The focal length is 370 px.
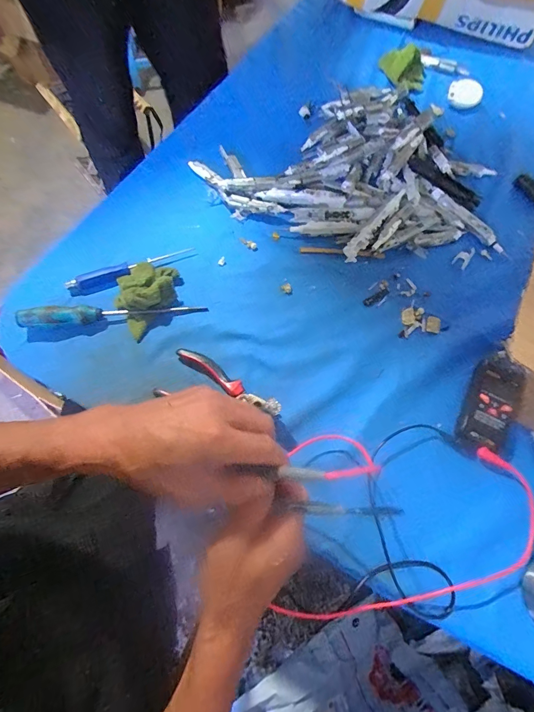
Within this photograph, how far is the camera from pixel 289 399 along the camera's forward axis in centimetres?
48.5

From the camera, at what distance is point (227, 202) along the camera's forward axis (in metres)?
0.61

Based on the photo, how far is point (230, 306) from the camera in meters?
0.54

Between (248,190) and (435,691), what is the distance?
1.06 metres

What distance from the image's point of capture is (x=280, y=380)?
49.5cm

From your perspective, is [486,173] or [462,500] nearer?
[462,500]

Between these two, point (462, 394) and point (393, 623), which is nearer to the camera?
point (462, 394)

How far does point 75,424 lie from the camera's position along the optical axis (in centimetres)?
29.8

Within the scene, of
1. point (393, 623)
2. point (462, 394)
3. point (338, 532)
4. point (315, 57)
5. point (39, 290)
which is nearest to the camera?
point (338, 532)

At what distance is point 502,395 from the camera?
0.47 meters

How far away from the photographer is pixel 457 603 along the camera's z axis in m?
0.39

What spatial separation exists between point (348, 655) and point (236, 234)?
0.91m

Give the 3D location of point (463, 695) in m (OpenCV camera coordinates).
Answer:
(0.398, 0.688, 0.752)

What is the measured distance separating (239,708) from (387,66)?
4.464 ft

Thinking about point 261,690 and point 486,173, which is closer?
point 486,173

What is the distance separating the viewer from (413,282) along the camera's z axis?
1.844ft

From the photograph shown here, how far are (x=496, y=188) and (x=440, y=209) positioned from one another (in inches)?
5.02

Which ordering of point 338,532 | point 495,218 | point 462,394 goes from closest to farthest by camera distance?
point 338,532, point 462,394, point 495,218

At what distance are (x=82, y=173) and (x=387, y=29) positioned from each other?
1189mm

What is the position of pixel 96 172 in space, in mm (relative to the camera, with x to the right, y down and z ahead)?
(-644, -691, 1399)

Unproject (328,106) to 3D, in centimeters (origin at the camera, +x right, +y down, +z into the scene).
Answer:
(11.8, -47.4, 70.7)

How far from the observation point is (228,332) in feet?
1.71

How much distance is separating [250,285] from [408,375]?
0.846ft
